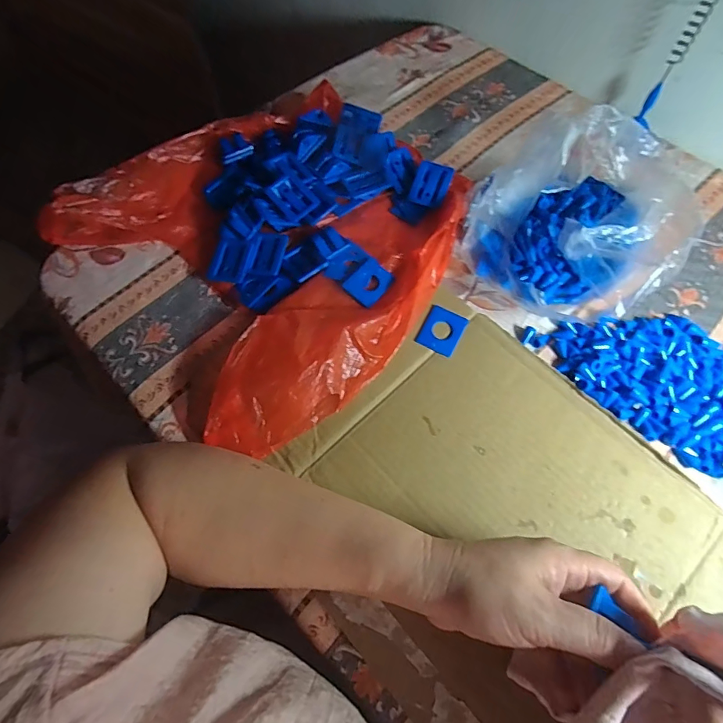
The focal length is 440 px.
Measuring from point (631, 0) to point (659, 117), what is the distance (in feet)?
0.396

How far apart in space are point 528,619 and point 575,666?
7.6 cm

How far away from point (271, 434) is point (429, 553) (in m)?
0.153

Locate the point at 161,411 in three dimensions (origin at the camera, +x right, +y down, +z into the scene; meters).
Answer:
(-0.166, 0.042, 0.362)

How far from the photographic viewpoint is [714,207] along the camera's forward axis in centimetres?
44.8

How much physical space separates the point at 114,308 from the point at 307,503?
27.5 centimetres

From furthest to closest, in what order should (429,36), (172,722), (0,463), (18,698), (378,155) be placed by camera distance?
(0,463) > (429,36) > (378,155) > (172,722) > (18,698)

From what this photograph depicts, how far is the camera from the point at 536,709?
268 mm

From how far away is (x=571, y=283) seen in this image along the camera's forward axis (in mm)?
390

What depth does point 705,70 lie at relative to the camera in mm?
442

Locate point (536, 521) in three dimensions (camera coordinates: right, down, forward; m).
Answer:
(0.127, 0.116, 0.316)

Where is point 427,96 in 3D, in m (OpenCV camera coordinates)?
(0.080, -0.323, 0.531)

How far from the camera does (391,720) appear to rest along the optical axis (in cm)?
27.4

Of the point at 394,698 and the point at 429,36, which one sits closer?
the point at 394,698

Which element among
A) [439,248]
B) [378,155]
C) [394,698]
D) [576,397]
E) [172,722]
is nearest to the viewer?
[172,722]

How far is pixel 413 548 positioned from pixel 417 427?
0.376 feet

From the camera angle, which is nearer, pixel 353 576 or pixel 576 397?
pixel 353 576

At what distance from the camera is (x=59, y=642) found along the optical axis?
173mm

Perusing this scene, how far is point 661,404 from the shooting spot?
0.348 metres

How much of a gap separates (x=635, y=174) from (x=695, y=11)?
15.1cm

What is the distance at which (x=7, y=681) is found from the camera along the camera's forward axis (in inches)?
6.10

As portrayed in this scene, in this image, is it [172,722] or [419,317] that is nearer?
[172,722]

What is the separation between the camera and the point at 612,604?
0.240 m
